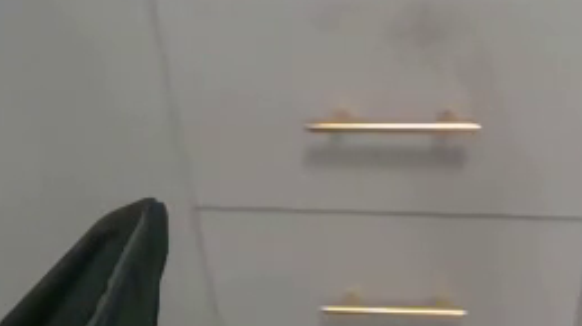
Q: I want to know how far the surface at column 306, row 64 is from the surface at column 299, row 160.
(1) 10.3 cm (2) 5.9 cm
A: 1
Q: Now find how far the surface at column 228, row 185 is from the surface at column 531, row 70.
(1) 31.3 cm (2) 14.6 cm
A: 1
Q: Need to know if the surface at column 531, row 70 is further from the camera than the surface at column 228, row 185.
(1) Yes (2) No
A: 2
